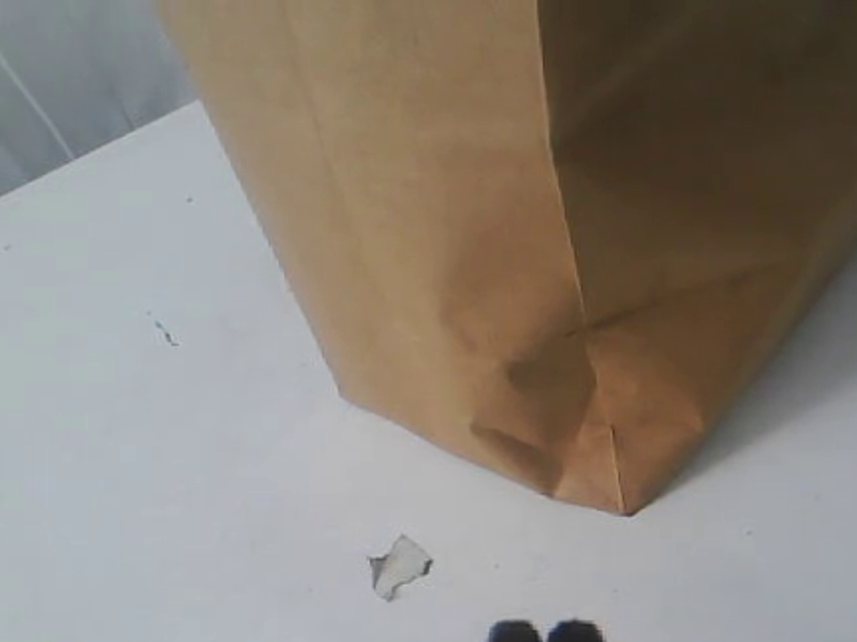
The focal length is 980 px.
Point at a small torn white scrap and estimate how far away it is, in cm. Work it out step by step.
Location: (406, 561)
Endpoints: (375, 584), (423, 548)
Span in pixels = √((423 - 375)² + (584 - 548)²) = 60 px
True span ≈ 1.9 cm
Depth = focal length · true span / span in pixels = 980 · 1.9 / 60 = 31.0 cm
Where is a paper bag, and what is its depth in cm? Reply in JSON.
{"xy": [553, 217], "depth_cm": 22.7}
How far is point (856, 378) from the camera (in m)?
0.33
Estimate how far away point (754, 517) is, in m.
0.30
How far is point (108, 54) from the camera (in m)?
0.71
